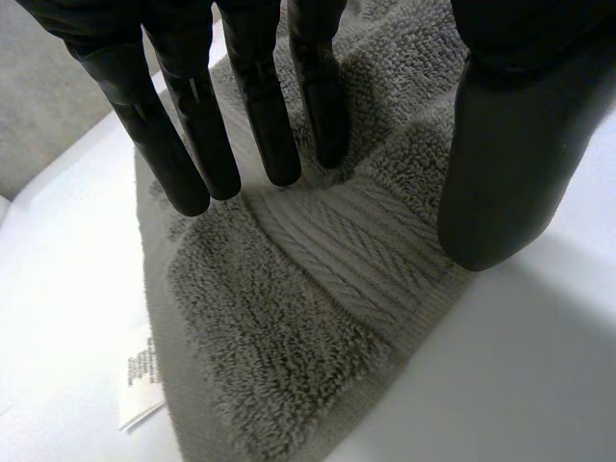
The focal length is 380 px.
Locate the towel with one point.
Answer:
(290,319)

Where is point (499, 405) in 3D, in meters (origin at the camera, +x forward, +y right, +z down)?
(0.118, 0.060, 0.054)

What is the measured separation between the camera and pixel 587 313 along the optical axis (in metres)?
0.12

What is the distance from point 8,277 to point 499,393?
16.77 inches

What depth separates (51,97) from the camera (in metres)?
0.58

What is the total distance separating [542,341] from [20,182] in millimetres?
745

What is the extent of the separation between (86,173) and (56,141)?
0.809ft

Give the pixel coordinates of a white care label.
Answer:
[142,380]

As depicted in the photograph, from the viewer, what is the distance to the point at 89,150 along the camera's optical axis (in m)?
0.51

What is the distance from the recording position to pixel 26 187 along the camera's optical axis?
0.60 meters

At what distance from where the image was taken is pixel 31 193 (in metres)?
0.55

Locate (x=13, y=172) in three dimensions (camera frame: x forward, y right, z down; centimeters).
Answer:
(60.5, -47.7, -9.9)

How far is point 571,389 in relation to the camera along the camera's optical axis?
0.368 ft

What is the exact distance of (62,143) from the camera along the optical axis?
24.28 inches

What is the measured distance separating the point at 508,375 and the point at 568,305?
3.0 cm

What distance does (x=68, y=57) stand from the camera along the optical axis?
57.2cm
